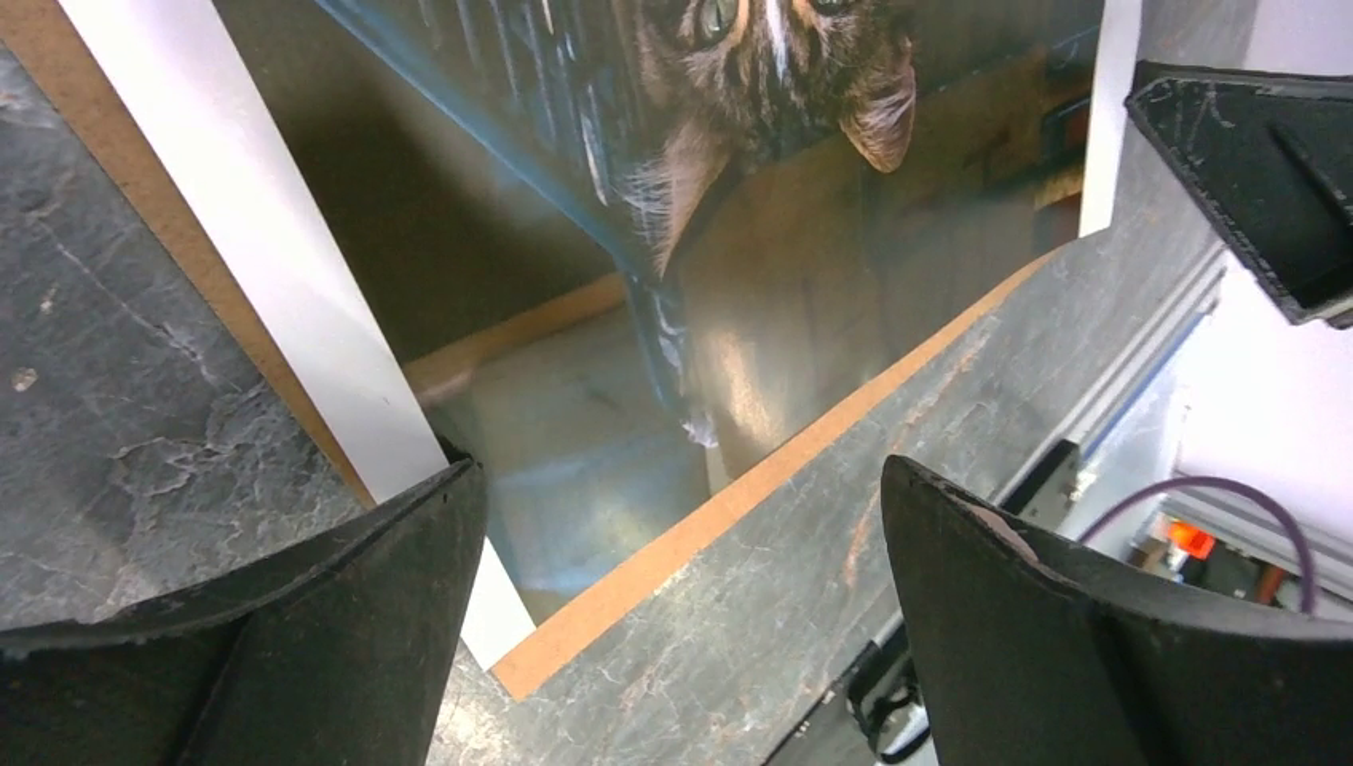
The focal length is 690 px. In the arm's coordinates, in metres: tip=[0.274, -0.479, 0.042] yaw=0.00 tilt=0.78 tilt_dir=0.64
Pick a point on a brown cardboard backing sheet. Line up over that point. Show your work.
Brown cardboard backing sheet: pixel (125, 147)
Where the gripper would land: (602, 419)
Offset right in the image ≈ -0.075 m
Offset up in the image ≈ 0.070 m
Image right, in the arm's axes = (cos(yaw), sin(yaw)) = (cos(0.00), sin(0.00)) = (1.000, 0.000)
Image up, in the arm's axes = (-sin(yaw), cos(yaw)) = (0.000, 1.000)
Move = offset right × image right + offset up × image up = -0.075 × (1.000, 0.000) + 0.070 × (0.000, 1.000) = (-0.075, 0.070) m
Target = tip + move = (0.274, -0.479) + (-0.075, 0.070) = (0.199, -0.409) m
Length of the move = √((-0.075)² + 0.070²) = 0.103 m
Lined up before moving (within 0.02 m)? 0.103 ≥ 0.02, so no
